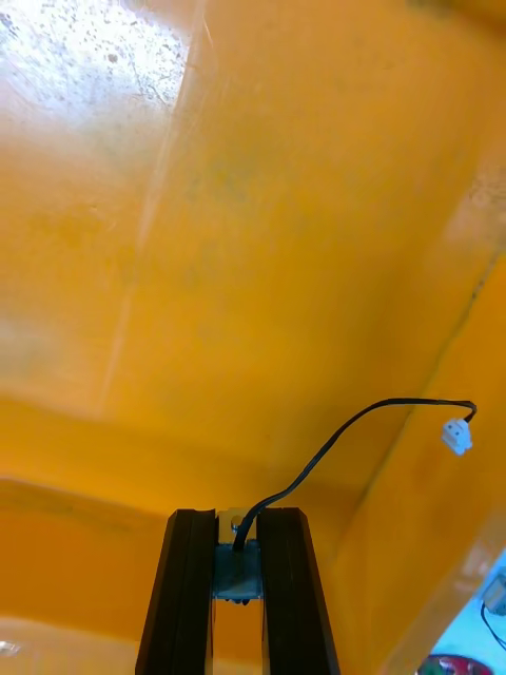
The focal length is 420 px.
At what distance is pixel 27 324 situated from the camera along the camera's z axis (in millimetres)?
194

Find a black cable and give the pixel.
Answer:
(327,446)

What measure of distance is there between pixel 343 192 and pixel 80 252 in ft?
0.384

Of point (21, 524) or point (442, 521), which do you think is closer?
point (442, 521)

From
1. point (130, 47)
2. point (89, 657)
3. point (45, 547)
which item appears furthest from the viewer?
point (45, 547)

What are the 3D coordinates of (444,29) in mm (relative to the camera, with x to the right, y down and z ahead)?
(77, -114, 156)

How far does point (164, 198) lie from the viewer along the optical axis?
0.575 feet

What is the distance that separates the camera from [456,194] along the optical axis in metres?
0.177

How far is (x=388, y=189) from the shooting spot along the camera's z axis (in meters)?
0.175

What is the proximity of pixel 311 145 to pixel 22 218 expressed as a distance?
12.6 cm

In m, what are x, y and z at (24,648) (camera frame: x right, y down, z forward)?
(-0.093, 0.137, 0.175)

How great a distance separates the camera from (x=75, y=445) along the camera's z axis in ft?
0.715

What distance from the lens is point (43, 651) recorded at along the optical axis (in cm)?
17.6

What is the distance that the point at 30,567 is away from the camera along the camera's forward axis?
0.189 metres

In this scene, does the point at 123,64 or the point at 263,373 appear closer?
the point at 123,64

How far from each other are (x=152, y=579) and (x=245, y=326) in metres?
0.133

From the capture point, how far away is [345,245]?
0.183 metres

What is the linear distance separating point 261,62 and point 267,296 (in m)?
0.094
